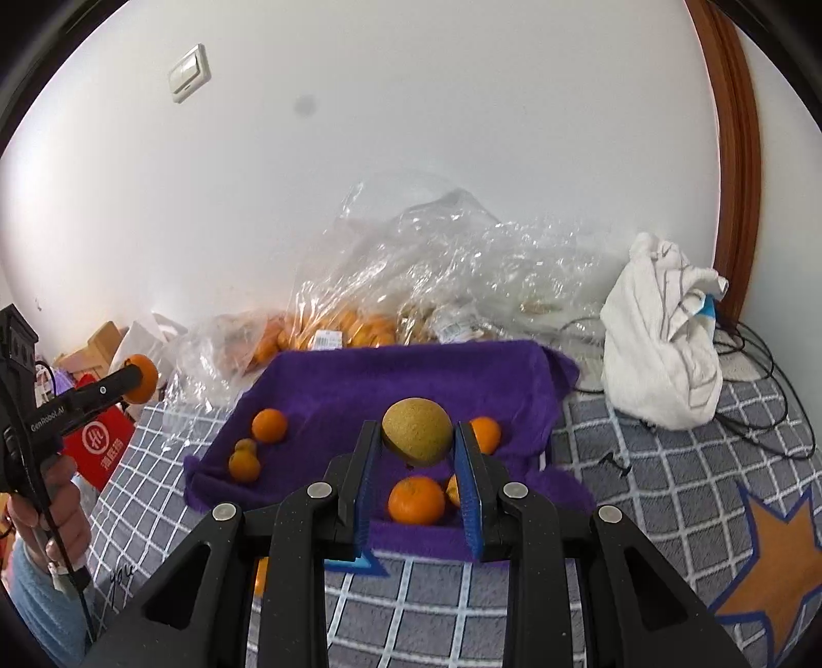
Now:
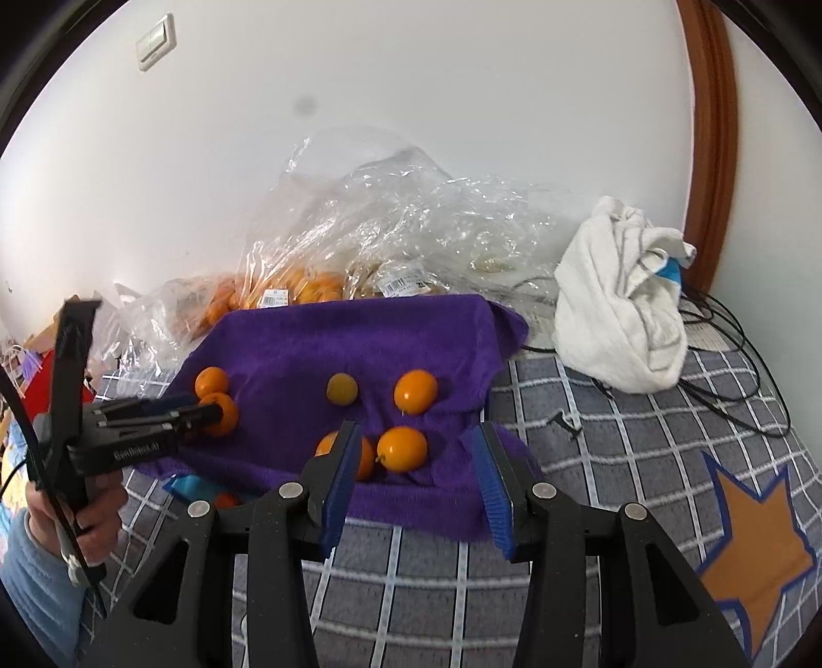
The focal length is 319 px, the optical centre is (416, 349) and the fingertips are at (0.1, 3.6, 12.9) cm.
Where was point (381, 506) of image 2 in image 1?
[452, 545]
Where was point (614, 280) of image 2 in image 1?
[659, 325]
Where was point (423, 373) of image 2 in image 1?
[486, 419]
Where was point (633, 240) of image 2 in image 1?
[674, 283]
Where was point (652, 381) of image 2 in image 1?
[692, 417]
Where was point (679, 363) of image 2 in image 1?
[716, 397]
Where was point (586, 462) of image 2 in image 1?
[636, 497]
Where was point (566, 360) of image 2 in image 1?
[616, 402]
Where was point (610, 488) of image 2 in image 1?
[656, 519]
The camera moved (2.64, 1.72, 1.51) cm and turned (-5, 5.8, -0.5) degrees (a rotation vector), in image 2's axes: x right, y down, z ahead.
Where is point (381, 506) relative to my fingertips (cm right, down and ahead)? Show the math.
Same point in image 1: (452, 545)
Lens distortion: too large to triangulate
Depth ≈ 17.4 cm
Right of the camera ≈ -2.1 cm
Down from the camera ≈ 9.5 cm
Offset = (right, down, depth) - fingertips = (-2.1, 9.5, 17.4) - (0.1, 3.6, 12.9) = (-2.2, 5.9, 4.5) cm
Between the fingers? no
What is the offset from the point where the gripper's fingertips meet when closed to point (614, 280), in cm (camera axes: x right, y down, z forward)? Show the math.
Same point in image 1: (659, 325)
Lens distortion: too large to triangulate
Depth ≈ 22.1 cm
Right of the camera ≈ 16.3 cm
Down from the camera ≈ -5.6 cm
Offset = (right, down, depth) - fingertips = (16.3, -5.6, 22.1) - (0.1, 3.6, 12.9) = (16.2, -9.2, 9.2) cm
Between the fingers? no
